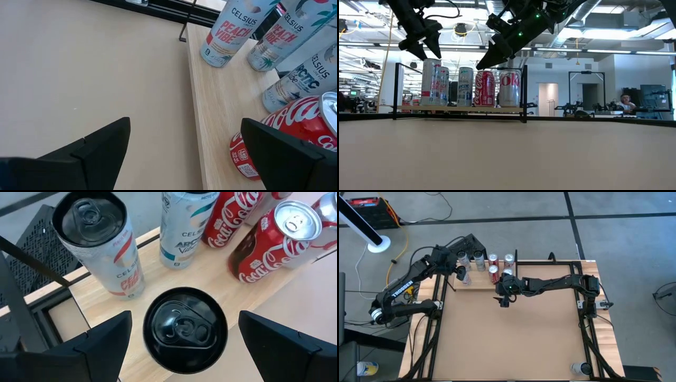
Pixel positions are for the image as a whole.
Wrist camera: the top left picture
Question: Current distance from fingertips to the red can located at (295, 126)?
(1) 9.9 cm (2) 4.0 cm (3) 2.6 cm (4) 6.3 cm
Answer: 1

